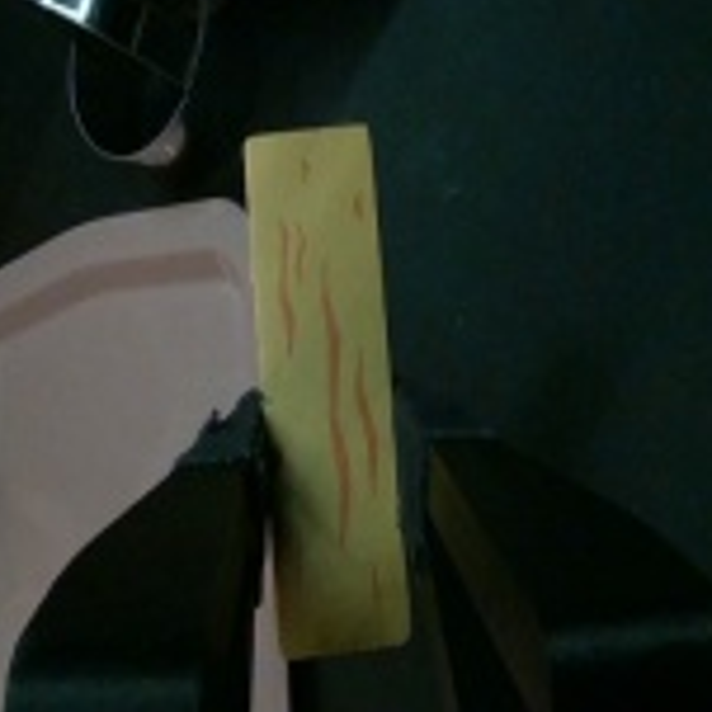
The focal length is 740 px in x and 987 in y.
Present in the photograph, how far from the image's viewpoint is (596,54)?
20.4 centimetres

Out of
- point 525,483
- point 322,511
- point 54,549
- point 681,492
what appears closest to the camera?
point 525,483

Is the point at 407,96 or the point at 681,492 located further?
the point at 407,96

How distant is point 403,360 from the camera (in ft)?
0.72

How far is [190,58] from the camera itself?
21.9cm

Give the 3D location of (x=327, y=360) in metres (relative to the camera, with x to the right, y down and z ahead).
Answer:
(-0.005, 0.001, 0.128)

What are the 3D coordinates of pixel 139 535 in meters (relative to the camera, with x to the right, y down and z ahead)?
(-0.027, 0.017, 0.091)

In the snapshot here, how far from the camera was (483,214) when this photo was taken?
0.21 metres

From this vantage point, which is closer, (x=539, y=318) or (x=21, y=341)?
(x=539, y=318)

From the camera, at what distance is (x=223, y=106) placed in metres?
0.24

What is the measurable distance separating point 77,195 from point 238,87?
3.14 inches

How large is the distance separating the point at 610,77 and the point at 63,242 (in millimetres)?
187

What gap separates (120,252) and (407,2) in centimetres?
11.4

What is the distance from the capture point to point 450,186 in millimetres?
218

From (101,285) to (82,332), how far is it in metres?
0.02

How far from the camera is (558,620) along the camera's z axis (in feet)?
0.25

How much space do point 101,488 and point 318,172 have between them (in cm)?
16.8

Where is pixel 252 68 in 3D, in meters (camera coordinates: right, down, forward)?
(-0.035, -0.073, 0.248)

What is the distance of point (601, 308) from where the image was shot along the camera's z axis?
0.20m

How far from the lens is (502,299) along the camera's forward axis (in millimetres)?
209

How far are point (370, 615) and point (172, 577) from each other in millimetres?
51

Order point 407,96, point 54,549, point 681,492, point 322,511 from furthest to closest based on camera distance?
point 54,549
point 407,96
point 681,492
point 322,511
